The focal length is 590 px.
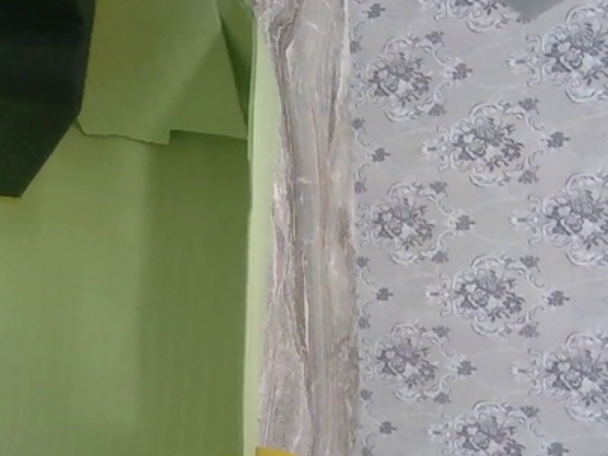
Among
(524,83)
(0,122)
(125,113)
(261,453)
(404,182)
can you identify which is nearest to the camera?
(0,122)

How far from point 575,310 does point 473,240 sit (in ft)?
0.290

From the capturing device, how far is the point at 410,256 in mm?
495

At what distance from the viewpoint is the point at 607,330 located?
44.7cm

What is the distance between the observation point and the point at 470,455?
0.486m

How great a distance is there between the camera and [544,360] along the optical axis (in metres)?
0.463

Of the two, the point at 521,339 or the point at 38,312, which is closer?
the point at 38,312

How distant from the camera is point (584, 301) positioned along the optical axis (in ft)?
1.482

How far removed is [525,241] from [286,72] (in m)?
0.229

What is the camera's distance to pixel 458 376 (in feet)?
1.594

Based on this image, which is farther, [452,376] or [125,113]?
[452,376]

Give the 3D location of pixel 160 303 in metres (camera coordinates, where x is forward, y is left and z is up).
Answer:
(0.129, 0.032, -0.017)

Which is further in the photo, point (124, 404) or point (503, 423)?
point (503, 423)

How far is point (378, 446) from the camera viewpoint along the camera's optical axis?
1.681 ft

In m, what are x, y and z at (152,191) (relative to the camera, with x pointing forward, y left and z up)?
(0.129, 0.034, 0.008)

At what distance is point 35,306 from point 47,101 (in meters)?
0.080

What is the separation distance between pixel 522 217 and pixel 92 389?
401 mm

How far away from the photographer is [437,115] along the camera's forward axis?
482mm

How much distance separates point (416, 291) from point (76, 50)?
1.496ft

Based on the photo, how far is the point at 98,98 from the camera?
111mm

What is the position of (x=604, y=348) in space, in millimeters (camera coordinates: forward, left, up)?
(448, -217, -88)

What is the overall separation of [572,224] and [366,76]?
0.642 feet

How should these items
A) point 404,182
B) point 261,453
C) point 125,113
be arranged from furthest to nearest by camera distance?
point 404,182, point 125,113, point 261,453
